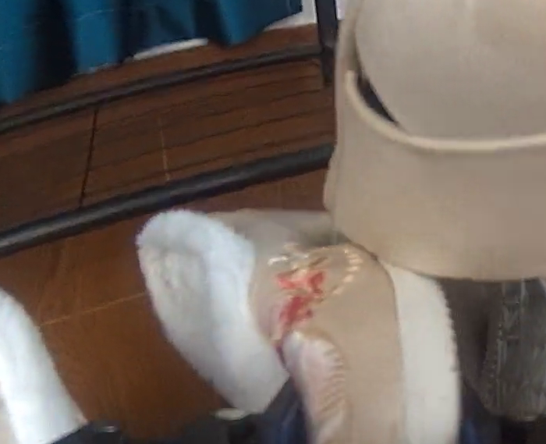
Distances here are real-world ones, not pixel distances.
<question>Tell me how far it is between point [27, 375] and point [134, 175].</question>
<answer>Around 41.1 centimetres, point to point.</answer>
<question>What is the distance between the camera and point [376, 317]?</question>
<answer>About 12.9 centimetres.</answer>
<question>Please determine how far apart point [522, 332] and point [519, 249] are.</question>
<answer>That's roughly 7.4 centimetres.</answer>
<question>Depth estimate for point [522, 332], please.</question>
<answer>Somewhere near 17.5 centimetres.</answer>
